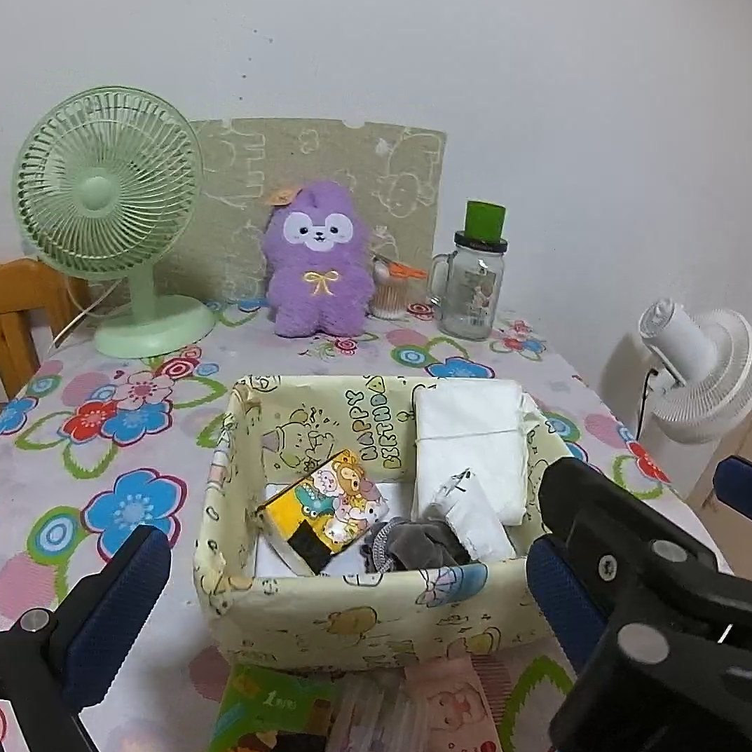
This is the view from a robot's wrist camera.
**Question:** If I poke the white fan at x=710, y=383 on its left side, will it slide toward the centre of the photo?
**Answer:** no

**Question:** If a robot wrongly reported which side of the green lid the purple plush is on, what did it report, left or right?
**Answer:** right

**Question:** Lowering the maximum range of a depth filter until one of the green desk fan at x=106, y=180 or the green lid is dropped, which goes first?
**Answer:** the green lid

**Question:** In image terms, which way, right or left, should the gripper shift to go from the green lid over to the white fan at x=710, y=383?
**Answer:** right

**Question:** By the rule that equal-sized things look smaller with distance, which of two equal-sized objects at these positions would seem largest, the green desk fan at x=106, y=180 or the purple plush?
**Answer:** the green desk fan

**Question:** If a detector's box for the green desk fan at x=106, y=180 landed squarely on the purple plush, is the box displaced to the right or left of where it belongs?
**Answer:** right

